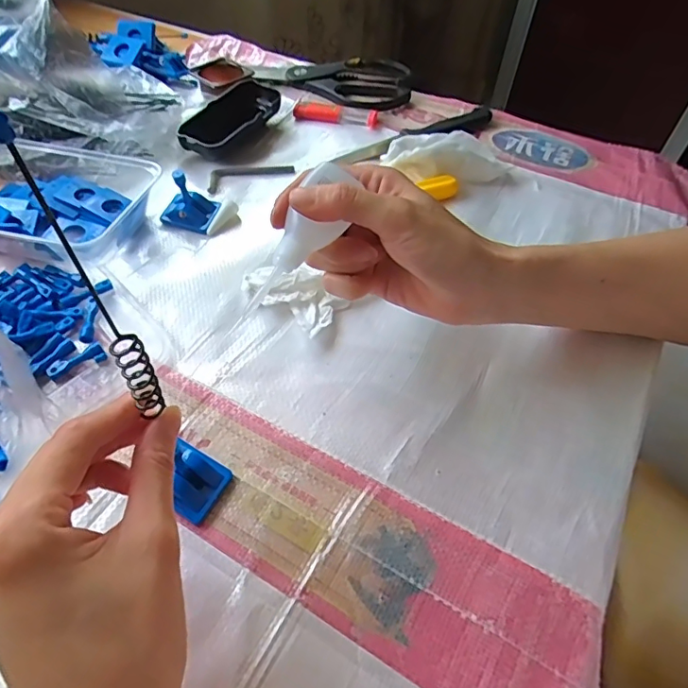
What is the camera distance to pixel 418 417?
0.34m

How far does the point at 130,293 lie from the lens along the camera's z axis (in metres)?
0.38

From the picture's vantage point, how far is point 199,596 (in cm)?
27.1

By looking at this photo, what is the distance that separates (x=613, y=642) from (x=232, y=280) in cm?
35.8

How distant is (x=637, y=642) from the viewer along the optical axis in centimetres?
38.5

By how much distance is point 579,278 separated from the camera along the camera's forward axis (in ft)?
1.04

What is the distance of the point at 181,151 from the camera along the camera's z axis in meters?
0.47

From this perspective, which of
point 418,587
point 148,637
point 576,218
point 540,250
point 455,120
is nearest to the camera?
point 148,637

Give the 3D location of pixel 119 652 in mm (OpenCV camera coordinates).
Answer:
(-74, 101, 176)

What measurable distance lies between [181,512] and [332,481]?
8.4 cm

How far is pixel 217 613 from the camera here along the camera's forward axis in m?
0.27

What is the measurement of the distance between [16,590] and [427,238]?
0.755 feet

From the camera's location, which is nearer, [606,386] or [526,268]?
[526,268]

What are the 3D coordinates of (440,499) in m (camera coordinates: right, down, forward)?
(0.052, 0.084, 0.304)

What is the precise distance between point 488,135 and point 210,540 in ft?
1.43

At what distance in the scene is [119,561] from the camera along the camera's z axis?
7.52 inches

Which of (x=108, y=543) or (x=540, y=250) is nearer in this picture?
(x=108, y=543)

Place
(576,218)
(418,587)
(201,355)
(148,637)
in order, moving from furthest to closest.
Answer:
(576,218) > (201,355) > (418,587) > (148,637)

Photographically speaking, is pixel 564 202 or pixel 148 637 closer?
pixel 148 637

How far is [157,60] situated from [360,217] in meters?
0.41

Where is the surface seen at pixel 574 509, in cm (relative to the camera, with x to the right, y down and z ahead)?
(12.2, 8.8, 30.7)

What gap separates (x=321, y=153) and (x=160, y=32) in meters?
0.29

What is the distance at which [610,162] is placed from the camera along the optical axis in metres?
0.50
